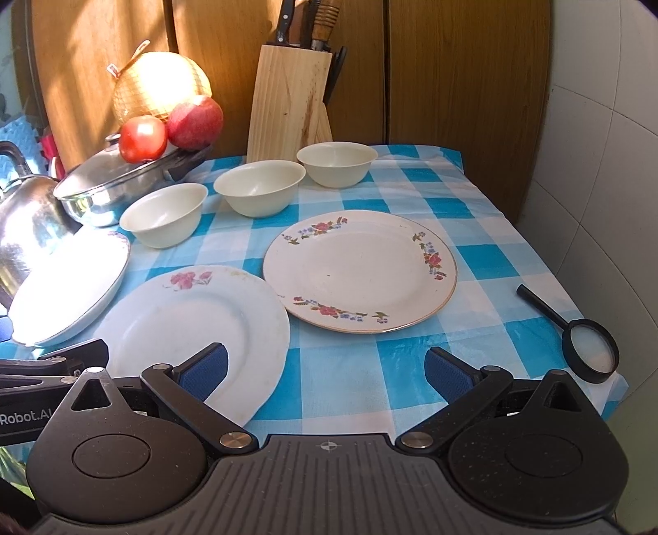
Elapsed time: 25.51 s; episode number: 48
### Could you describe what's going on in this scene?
A table with a blue and white checked cloth is set with white plates and three small bowls, next to a lidded metal pot with fruit on top. A knife block stands at the back against wooden panelling, and a black magnifying glass lies on the right. Dark gripper jaws reach in from the bottom of the view.

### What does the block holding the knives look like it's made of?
It looks like it's made of light-coloured wood.

### How far into the scene is the spot at (67, 317), counting from the camera, in millimetres?
244

### Given the spot at (332, 324) and the blue checked tablecloth at (472, 205), return the one farther from the camera.
blue checked tablecloth at (472, 205)

### What's the distance between the spot at (487, 397) and the blue checked tablecloth at (472, 205), in millimetres?
377

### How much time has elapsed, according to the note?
25.51 s

### Estimate depth: the gold-rimmed floral plate at (360, 270). (in millimetres)
278

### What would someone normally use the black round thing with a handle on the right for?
Magnifying small details

